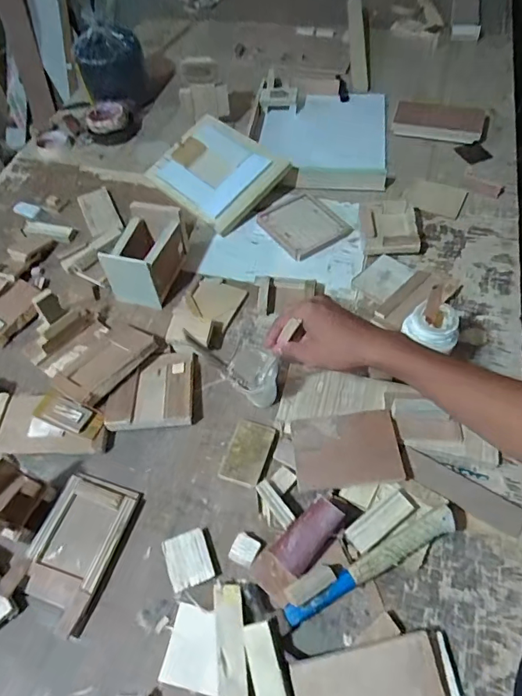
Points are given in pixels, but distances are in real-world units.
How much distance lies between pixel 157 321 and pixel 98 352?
0.123m

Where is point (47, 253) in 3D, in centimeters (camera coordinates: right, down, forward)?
(-46.8, -20.6, 97.7)

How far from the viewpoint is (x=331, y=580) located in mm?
554

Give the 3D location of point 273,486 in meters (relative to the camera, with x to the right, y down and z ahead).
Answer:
(0.017, 0.194, 0.627)

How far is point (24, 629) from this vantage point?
1.850 ft

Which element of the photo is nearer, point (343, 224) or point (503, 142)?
point (343, 224)

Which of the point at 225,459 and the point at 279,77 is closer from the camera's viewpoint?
the point at 225,459

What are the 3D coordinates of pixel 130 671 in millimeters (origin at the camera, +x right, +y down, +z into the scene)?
(-157, 388, 534)

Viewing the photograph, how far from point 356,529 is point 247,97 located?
1226 mm

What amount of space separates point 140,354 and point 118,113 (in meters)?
0.793

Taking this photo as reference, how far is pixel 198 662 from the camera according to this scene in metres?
0.537

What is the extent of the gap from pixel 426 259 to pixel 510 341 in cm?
22.5

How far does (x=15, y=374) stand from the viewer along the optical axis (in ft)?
2.610

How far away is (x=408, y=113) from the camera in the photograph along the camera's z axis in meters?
1.125

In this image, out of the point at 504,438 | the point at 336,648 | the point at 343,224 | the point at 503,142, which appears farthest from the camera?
the point at 503,142

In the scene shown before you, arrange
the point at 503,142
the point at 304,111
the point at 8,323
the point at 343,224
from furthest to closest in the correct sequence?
1. the point at 304,111
2. the point at 503,142
3. the point at 343,224
4. the point at 8,323

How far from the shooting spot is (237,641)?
51.8 centimetres

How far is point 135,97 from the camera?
1.261m

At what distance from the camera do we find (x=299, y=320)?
50.7cm

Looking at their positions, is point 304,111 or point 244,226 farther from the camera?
point 304,111

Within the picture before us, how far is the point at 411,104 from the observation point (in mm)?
1139

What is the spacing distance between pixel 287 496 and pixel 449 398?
281 millimetres

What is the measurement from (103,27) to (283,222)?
2.531 feet
